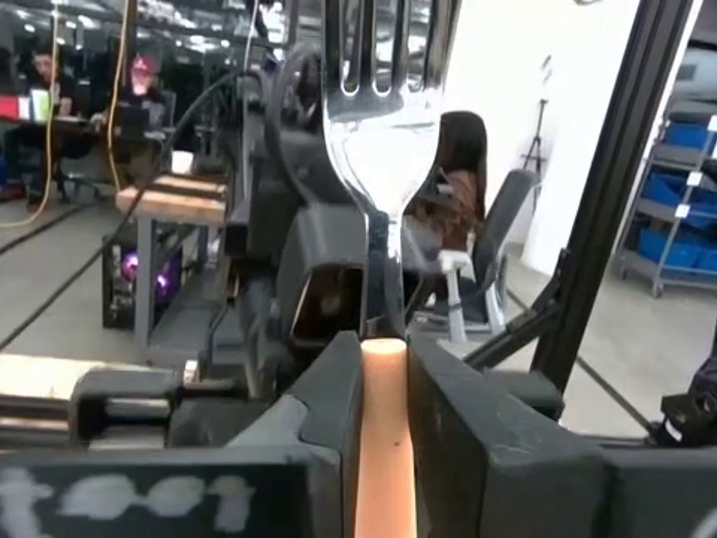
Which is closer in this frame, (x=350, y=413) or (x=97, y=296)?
(x=350, y=413)

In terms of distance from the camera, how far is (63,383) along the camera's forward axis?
0.615 m

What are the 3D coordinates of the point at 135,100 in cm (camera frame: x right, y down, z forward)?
(-171.0, -128.6, 364.7)

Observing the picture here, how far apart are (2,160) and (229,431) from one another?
453.7cm

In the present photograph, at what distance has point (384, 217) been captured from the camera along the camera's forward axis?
0.338 feet

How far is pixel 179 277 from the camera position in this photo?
2.492 metres

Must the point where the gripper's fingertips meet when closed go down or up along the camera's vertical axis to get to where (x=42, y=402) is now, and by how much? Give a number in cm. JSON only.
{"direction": "down", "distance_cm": 13.9}

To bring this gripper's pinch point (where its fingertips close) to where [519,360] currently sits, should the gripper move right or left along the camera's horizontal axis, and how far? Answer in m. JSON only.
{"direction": "right", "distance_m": 0.179}

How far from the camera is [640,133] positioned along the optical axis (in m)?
0.474

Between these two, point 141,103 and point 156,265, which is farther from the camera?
point 141,103

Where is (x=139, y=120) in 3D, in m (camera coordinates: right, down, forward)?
(-1.641, -1.114, 3.575)

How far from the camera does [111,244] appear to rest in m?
2.161

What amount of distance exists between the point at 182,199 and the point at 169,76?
254.8 centimetres

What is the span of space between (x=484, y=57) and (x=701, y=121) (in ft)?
6.316

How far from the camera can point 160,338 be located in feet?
6.746

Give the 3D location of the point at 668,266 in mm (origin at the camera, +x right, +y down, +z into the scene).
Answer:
(2827, -20, 4471)

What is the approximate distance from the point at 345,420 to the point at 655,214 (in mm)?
5107

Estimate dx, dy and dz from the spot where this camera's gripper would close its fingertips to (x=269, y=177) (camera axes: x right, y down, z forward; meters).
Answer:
(-0.048, -0.063, 0.115)

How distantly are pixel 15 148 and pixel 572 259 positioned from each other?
172.13 inches

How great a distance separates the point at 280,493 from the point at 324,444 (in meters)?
0.026

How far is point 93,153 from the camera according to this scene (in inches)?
144.59

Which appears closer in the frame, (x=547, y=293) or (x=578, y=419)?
(x=547, y=293)

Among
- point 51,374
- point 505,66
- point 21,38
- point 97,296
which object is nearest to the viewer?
point 51,374

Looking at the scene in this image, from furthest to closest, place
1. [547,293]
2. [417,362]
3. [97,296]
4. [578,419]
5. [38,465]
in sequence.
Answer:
[97,296] > [578,419] > [547,293] > [417,362] > [38,465]

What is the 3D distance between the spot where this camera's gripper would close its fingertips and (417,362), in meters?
0.018

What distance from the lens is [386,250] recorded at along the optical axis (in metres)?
0.103

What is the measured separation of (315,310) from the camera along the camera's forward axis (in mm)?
180
